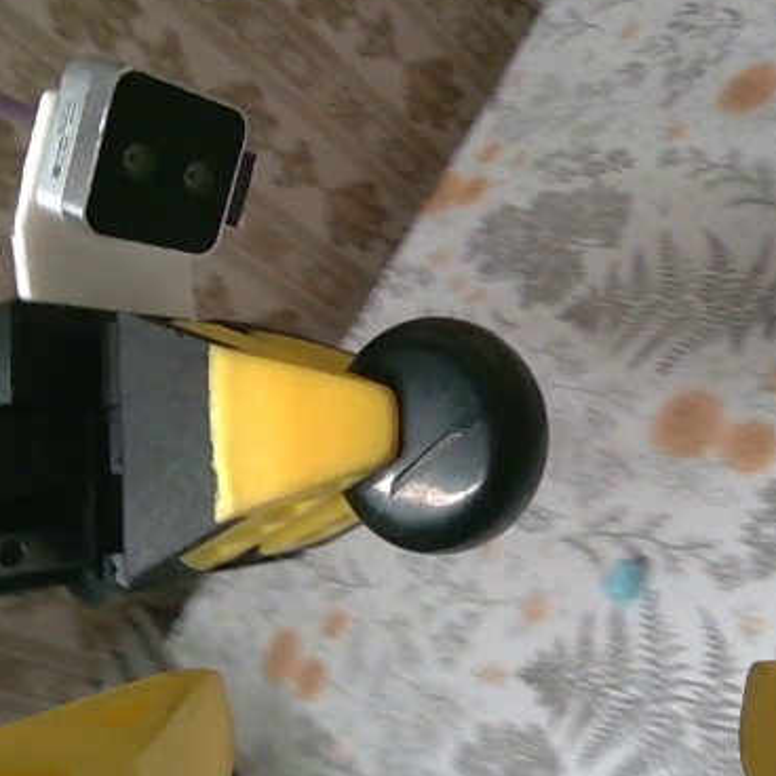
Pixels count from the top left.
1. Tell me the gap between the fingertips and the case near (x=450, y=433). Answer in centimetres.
7.2
